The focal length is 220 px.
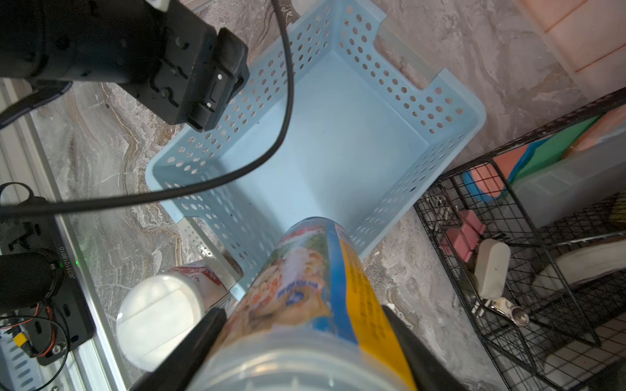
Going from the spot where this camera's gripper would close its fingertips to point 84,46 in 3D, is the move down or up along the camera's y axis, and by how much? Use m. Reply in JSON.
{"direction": "up", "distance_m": 0.108}

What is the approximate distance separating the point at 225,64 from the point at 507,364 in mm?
421

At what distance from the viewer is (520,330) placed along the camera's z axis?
0.861ft

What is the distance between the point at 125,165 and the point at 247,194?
0.595 feet

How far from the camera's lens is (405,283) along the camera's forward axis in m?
0.277

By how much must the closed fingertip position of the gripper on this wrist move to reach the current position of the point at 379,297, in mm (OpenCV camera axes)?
(99, 74, 181)

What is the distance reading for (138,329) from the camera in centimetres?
16.6

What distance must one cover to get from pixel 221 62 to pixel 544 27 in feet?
1.518

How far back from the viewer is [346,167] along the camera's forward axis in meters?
0.299

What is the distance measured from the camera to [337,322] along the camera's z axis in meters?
0.062

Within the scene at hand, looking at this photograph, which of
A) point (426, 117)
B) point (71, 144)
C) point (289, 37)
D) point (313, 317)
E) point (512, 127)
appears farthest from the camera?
point (71, 144)

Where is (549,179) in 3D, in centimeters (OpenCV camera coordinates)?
(24.0, -1.2, 21.0)

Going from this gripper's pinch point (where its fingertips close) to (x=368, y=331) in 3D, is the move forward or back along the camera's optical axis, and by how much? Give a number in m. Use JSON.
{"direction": "back", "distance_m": 0.032}

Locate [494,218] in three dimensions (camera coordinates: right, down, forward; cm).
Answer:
(23.2, 2.9, 26.0)

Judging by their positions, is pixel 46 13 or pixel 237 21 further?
pixel 237 21

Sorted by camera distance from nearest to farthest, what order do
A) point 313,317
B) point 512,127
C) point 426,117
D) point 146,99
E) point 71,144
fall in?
point 313,317
point 146,99
point 426,117
point 512,127
point 71,144

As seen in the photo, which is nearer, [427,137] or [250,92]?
[250,92]

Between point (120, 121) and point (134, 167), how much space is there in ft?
0.231

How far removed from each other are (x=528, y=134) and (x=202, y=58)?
0.398 meters

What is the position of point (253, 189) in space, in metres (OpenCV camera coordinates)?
(-0.064, -0.005, 0.300)

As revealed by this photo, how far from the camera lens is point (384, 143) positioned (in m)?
0.301

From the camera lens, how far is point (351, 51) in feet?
0.970

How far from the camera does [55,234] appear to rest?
297mm

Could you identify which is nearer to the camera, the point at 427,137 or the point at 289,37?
the point at 289,37

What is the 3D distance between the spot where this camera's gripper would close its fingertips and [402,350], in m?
0.042

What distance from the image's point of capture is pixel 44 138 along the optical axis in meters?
0.322

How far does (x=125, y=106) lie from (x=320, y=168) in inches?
11.81
